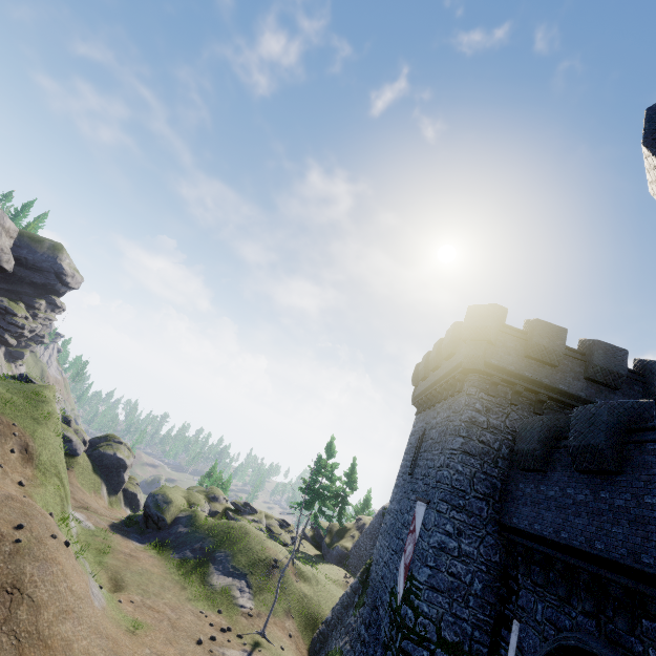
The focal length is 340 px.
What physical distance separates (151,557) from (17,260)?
70.8 m

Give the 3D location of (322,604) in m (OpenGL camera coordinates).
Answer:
(-0.34, -18.63, -22.71)

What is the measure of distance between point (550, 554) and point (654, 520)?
11.9 feet

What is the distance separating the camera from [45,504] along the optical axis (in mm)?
16012

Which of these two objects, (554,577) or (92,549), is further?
(92,549)

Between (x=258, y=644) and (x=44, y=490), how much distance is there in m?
12.8

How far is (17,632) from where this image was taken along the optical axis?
9306mm

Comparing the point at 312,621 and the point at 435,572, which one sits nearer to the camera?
the point at 435,572

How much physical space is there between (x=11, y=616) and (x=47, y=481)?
10.2 m

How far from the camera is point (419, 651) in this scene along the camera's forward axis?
37.6ft

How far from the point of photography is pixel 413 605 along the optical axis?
1215cm

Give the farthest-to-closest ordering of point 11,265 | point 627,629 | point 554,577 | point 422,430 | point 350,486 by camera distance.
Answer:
point 11,265 → point 350,486 → point 422,430 → point 554,577 → point 627,629

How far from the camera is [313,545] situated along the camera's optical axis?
146 ft

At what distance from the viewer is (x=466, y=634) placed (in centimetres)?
1165

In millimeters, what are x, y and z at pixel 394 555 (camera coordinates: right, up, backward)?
(3220, -11066, -16341)

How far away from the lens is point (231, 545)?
23.3 m

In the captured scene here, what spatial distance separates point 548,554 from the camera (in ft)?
32.4

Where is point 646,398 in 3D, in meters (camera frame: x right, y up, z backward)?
(13.42, -2.98, -14.19)

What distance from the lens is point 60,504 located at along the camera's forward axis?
1752cm

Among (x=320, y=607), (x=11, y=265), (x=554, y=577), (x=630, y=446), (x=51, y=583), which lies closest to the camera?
(x=630, y=446)

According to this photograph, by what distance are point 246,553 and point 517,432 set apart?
1945 centimetres

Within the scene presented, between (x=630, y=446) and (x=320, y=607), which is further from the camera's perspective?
(x=320, y=607)

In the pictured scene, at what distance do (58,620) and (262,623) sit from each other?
11.0m
